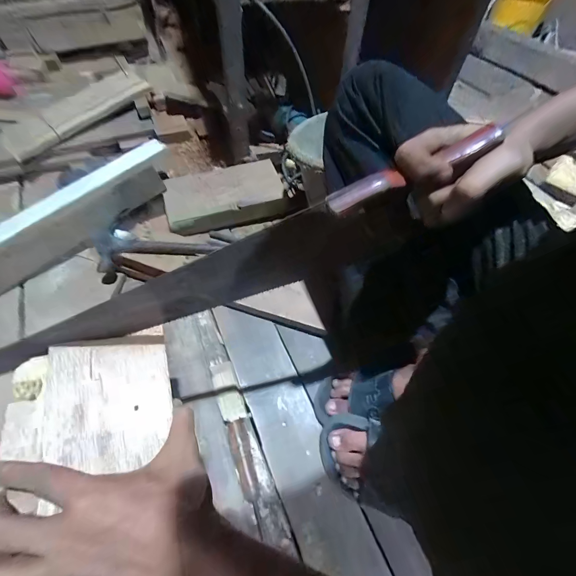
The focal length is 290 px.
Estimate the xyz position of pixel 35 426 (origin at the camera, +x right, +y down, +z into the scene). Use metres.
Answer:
(-0.216, 0.119, 0.248)

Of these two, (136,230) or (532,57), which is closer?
(136,230)

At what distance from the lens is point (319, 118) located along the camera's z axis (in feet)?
2.03

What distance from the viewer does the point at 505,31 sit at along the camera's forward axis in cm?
140.2

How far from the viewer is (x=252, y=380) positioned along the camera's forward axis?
518 mm

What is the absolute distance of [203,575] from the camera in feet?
0.63

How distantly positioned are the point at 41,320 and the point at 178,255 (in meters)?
0.30

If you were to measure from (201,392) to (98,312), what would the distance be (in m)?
0.26

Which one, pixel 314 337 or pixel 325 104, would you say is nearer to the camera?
pixel 314 337

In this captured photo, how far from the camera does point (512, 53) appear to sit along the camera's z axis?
1447mm

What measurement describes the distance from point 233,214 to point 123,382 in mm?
467

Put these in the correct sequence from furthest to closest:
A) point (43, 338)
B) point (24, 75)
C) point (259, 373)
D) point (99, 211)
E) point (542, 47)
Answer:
point (542, 47) → point (24, 75) → point (99, 211) → point (259, 373) → point (43, 338)

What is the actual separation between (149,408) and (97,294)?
0.41 meters

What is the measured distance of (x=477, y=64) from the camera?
1227 mm

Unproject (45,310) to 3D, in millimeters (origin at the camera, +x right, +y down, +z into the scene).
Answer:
(-480, 44, 572)

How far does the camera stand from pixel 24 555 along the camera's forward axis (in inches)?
7.40

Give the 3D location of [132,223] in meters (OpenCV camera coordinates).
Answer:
(-0.365, -0.150, 0.679)

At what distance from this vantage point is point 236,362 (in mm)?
530

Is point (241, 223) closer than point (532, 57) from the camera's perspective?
Yes

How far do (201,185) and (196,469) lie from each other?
60.4 cm

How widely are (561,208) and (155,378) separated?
2.841 ft

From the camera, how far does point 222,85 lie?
950mm

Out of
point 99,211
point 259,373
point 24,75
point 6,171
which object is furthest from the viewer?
point 24,75
